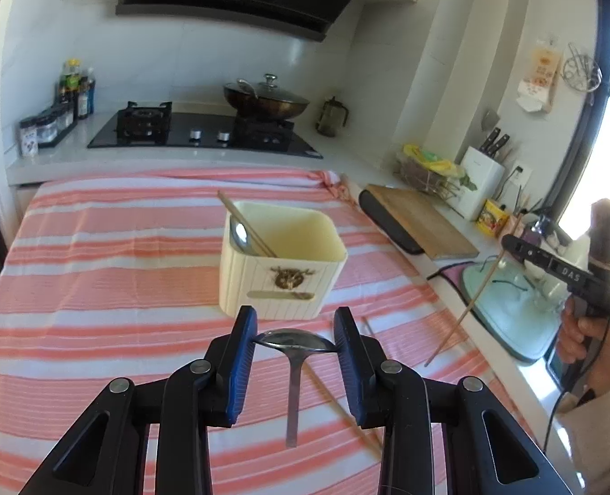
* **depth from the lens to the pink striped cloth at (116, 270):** 368 mm.
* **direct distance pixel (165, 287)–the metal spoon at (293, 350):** 336 mm.
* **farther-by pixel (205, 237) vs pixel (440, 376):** 104 mm.
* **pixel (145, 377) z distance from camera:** 267 mm.
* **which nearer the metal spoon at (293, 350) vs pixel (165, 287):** The metal spoon at (293, 350).
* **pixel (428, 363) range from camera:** 403 mm.
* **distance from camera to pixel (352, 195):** 799 mm.
